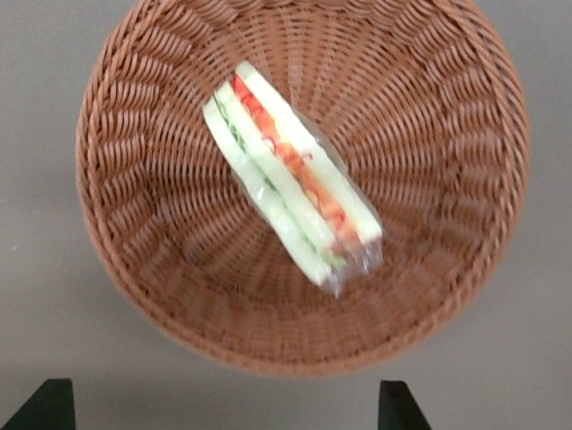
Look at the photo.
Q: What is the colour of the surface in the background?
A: The surface in the background is grey.
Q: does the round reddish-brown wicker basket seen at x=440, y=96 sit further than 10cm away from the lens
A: Yes
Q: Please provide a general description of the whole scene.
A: A round, reddish-brown wicker basket rests on a plain grey surface and is seen from above. Inside it lies a sandwich in clear wrapping, with white bread and layers of red and green filling. The dark tips of a gripper are visible at the bottom corner and along the lower edge of the image.
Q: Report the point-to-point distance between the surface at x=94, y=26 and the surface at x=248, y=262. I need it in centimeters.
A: Around 20.3cm.
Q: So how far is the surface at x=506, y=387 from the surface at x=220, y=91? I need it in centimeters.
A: Approximately 34.4cm.
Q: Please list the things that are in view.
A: The view contains a wicker basket, a wrapped sandwich, a plain surface and two dark gripper fingers.
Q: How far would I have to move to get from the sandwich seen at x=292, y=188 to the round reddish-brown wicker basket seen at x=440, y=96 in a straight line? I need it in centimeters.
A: approx 14.3cm
